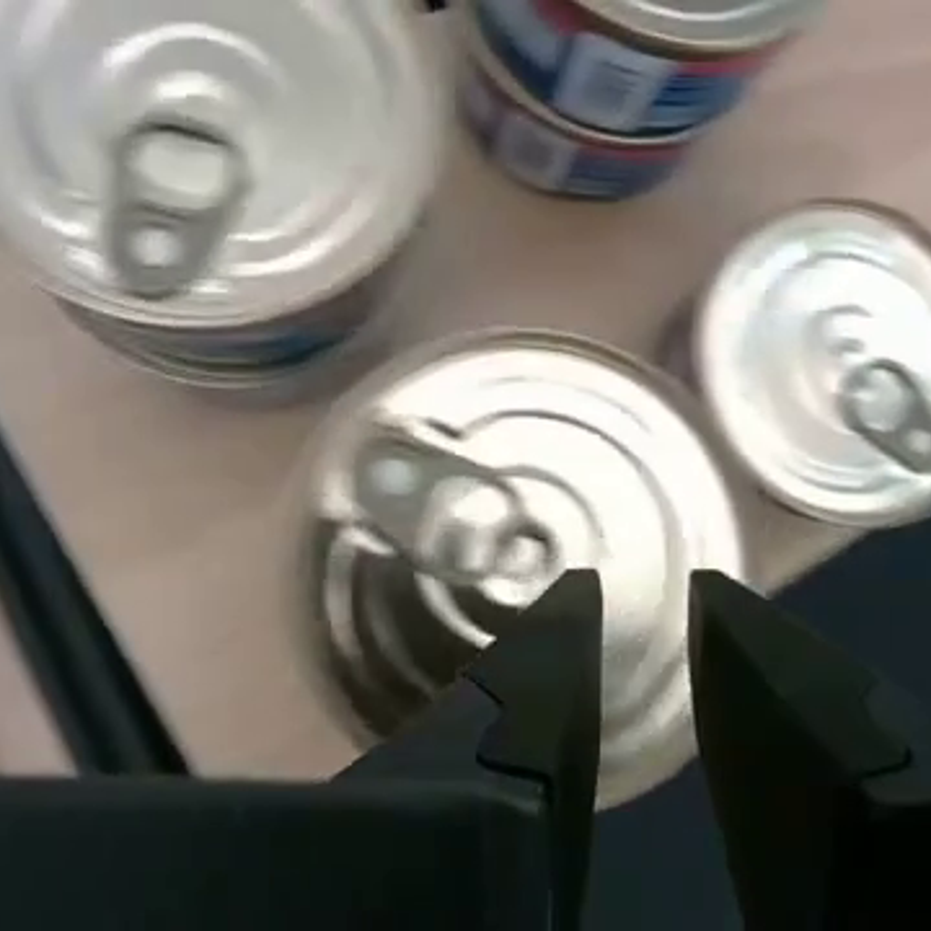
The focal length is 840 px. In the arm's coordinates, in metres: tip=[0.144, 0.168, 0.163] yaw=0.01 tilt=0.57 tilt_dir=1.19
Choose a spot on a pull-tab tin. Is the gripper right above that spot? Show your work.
Pull-tab tin: pixel (482, 541)
Going straight down, the gripper lands at: (477, 620)
Error right in the picture ~ -0.016 m
Error up in the picture ~ 0.014 m
Picture right, in the arm's axes = (cos(yaw), sin(yaw)) = (cos(0.01), sin(0.01)) = (1.000, 0.010)
Picture up, in the arm's axes = (-sin(yaw), cos(yaw)) = (-0.010, 1.000)
Move = error right * picture right + error up * picture up = -0.016 * (1.000, 0.010) + 0.014 * (-0.010, 1.000) = (-0.016, 0.014) m
Target = tip + move = (0.144, 0.168) + (-0.016, 0.014) = (0.128, 0.182) m
Length of the move = sqrt((-0.016)**2 + 0.014**2) = 0.021 m
Lined up (within 0.02 m)? 0.021 >= 0.02, so no
